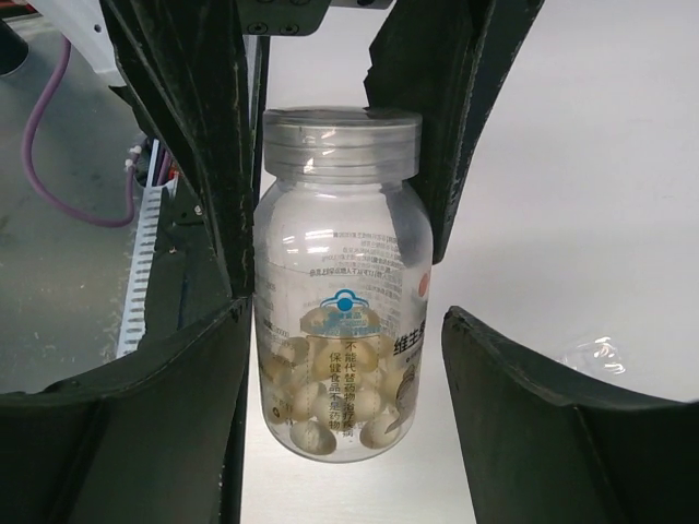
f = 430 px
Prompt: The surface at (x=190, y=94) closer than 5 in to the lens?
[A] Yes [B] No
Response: A

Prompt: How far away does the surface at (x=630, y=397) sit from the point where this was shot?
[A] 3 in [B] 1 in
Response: A

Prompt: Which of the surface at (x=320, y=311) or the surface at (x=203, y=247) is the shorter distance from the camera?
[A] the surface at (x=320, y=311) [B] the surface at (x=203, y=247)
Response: A

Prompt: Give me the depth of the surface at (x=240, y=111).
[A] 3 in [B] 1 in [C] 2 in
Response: A

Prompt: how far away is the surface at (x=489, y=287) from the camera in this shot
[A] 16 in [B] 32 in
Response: A

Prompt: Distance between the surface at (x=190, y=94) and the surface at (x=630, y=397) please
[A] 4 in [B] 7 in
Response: A

